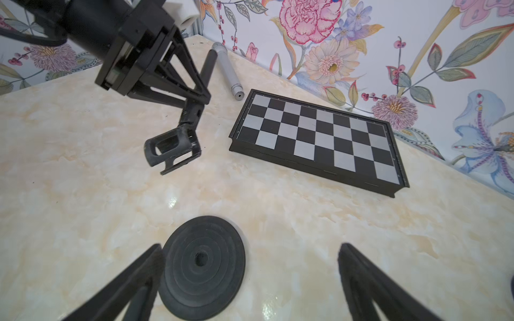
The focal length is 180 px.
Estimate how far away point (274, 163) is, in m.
0.354
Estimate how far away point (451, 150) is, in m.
0.405
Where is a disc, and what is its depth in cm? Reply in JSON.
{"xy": [204, 249], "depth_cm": 24.6}
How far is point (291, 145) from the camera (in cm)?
33.6
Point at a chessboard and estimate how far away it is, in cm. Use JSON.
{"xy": [334, 144], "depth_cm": 34.6}
